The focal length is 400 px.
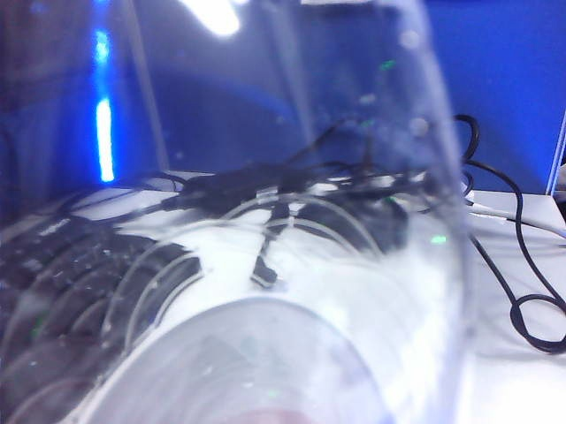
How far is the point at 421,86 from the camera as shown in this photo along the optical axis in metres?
0.459

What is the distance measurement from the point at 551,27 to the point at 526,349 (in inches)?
11.90

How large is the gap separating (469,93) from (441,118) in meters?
0.038

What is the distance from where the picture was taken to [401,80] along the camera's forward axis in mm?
467

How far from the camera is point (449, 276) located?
0.327m

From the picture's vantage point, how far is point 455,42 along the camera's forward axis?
1.398ft

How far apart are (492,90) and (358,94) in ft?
0.480

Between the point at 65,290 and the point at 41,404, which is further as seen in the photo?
the point at 65,290

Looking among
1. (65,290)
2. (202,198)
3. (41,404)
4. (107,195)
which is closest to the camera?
(41,404)

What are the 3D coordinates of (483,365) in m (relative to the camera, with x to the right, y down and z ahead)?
(0.129, 0.102, 0.270)

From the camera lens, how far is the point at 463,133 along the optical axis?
0.456 m

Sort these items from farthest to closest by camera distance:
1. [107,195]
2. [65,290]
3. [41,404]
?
1. [107,195]
2. [65,290]
3. [41,404]

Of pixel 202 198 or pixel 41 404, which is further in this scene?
pixel 202 198

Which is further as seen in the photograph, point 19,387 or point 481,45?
point 481,45

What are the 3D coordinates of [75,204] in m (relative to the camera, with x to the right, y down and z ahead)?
(-0.249, -0.010, 0.467)

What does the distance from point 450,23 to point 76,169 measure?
1.588 ft

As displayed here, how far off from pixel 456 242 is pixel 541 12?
235 millimetres

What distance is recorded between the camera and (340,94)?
502 millimetres

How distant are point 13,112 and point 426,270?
0.468 m

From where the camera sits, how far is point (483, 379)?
26.0cm

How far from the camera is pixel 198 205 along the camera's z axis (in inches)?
14.65

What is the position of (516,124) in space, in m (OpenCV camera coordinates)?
(0.242, -0.095, 0.433)

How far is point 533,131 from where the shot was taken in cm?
42.9
